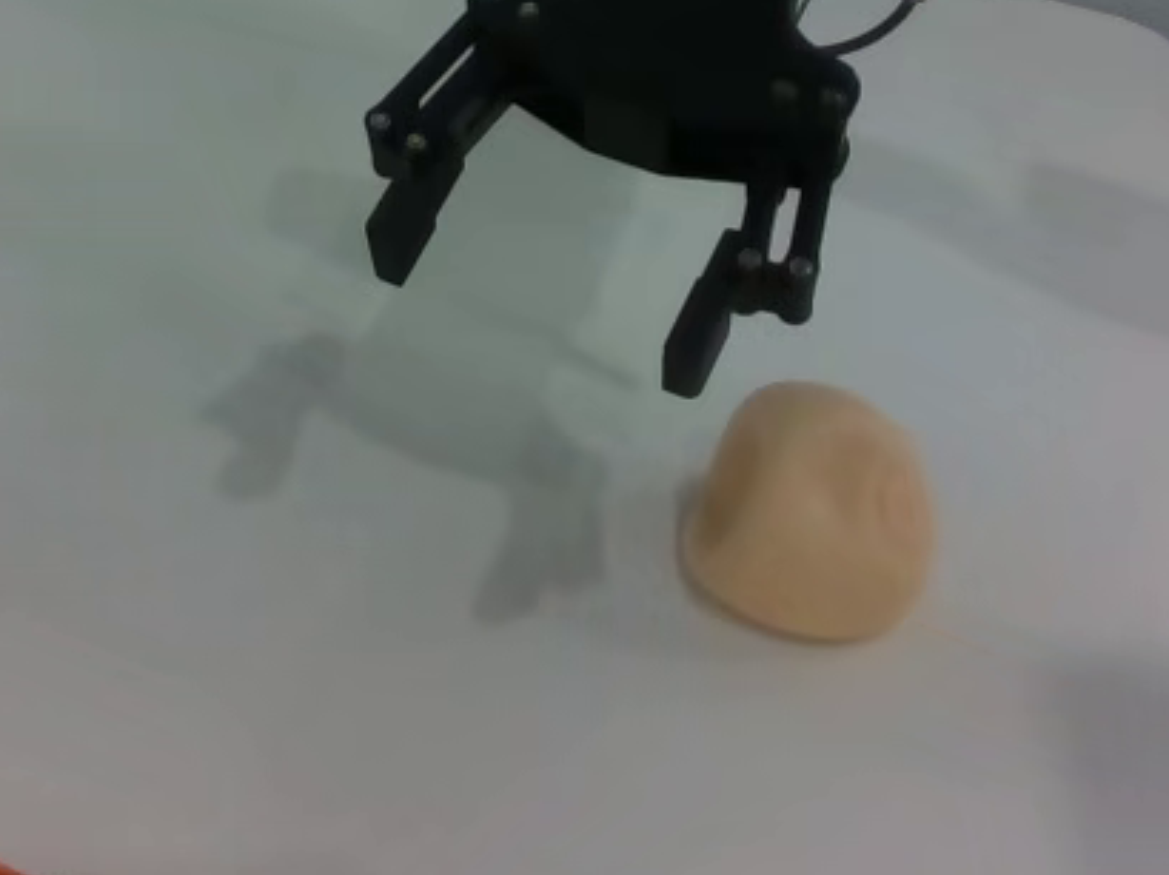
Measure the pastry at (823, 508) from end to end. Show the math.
Actual span ≈ 5.9 cm
Edge pixels: (750, 623), (884, 414)
Span in the image = sqrt((884 - 750)^2 + (623 - 414)^2) = 248 px
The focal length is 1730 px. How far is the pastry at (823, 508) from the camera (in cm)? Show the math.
Depth = focal length * actual span / span in the image = 1730 * 5.9 / 248 = 41.2 cm
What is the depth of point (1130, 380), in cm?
54.2
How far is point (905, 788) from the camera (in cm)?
36.9
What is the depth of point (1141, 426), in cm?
51.8
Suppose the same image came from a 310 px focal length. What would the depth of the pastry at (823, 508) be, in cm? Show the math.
Depth = focal length * actual span / span in the image = 310 * 5.9 / 248 = 7.4 cm
